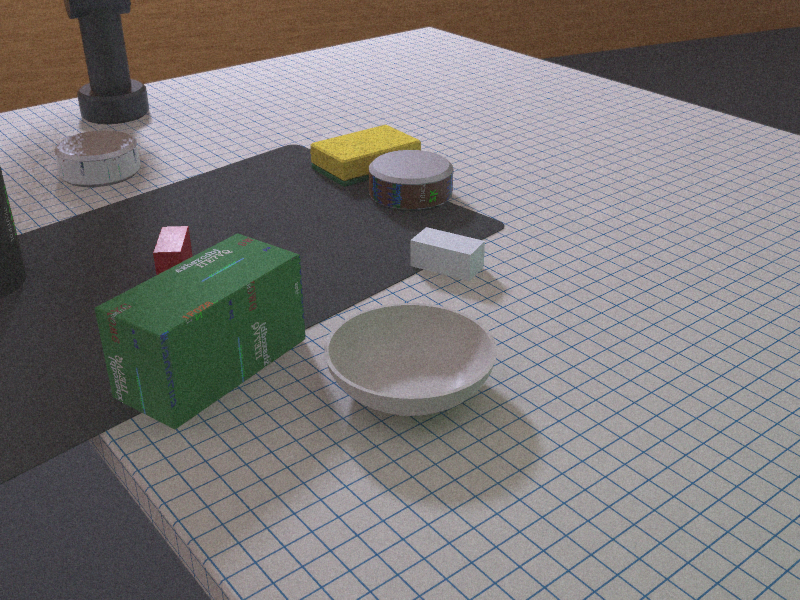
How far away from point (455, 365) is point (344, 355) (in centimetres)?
8.0

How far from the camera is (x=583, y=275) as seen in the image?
770 millimetres

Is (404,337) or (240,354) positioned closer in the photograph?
(240,354)

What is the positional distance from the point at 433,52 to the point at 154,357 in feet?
3.11

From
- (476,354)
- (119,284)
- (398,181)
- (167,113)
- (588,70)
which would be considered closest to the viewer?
(476,354)

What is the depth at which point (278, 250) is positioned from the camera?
0.65 m

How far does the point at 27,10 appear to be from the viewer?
3262 mm

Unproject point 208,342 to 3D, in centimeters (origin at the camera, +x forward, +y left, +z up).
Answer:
(58.9, 12.6, -2.8)

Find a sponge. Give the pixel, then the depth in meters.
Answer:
[357, 153], 0.936 meters

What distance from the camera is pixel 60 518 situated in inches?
63.39

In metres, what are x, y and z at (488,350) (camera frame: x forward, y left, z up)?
(0.621, -0.062, -0.035)

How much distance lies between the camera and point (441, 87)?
1233 millimetres

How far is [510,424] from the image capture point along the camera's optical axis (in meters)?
0.59

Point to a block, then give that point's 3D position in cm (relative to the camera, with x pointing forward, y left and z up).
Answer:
[447, 253], at (75.8, -4.0, 3.9)

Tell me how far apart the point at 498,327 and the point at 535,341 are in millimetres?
33

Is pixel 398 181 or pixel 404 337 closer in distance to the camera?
pixel 404 337

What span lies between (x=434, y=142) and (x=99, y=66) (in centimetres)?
41.9

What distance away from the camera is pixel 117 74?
1.09m

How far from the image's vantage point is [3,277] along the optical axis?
0.73 meters
